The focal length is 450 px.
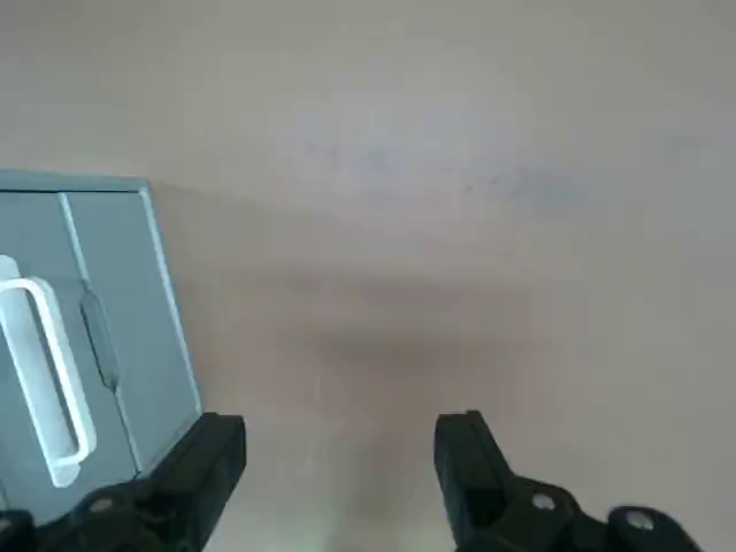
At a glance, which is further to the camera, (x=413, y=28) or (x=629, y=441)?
(x=629, y=441)

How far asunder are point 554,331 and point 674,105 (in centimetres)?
32.9

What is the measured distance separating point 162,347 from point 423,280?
1.169 ft

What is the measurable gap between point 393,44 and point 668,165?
39.0cm

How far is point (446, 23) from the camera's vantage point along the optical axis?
552 mm

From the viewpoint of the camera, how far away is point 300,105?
22.58 inches

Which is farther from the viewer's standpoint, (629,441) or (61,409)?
(629,441)

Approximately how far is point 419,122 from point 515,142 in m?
0.128

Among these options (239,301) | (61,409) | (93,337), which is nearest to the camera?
(61,409)

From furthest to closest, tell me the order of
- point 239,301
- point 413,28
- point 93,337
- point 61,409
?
point 239,301, point 413,28, point 93,337, point 61,409

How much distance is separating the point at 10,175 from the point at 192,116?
245 millimetres

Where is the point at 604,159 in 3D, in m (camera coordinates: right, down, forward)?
(0.304, -0.159, 0.578)

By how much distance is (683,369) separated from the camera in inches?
24.73

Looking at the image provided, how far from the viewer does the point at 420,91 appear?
567mm

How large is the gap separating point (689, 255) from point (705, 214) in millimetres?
57

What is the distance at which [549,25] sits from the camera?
550 millimetres

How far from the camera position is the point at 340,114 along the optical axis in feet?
1.885

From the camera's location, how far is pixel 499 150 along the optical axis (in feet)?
1.897

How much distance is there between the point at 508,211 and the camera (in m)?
0.592

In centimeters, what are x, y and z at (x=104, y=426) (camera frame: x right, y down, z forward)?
(-27.2, 14.8, 44.8)

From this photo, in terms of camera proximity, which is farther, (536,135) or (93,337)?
(536,135)

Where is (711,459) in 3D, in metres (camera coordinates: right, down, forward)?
(0.502, 0.264, 0.652)

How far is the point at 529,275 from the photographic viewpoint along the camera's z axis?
607mm
